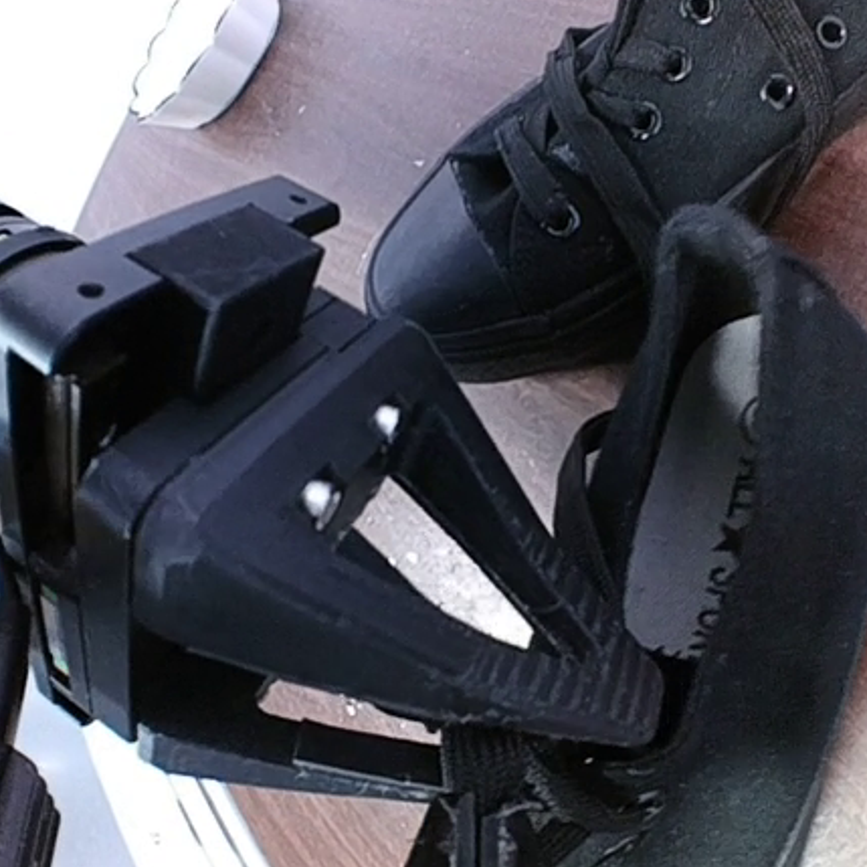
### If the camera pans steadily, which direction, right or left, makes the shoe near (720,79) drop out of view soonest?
Left

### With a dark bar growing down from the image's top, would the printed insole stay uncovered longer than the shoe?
Yes

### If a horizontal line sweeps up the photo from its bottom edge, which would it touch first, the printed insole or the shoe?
The printed insole

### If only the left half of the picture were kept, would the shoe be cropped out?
Yes

